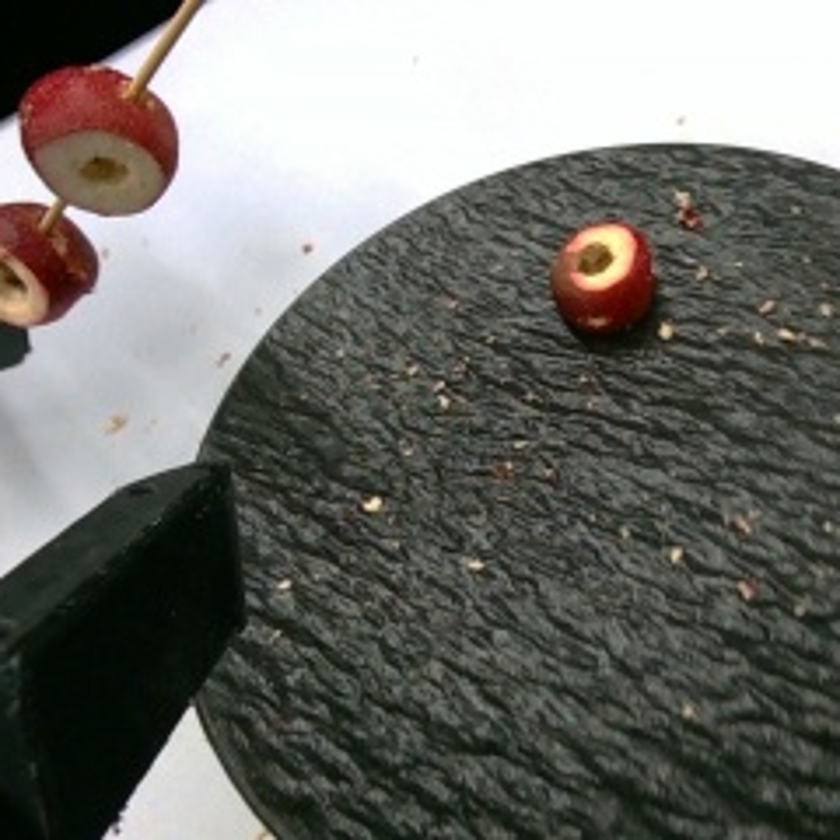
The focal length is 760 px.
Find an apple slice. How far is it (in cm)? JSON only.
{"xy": [99, 134], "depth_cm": 16.3}
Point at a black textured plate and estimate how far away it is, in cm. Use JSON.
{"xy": [607, 544], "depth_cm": 17.7}
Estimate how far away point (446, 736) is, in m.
0.157
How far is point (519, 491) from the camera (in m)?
0.191
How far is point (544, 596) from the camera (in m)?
0.173
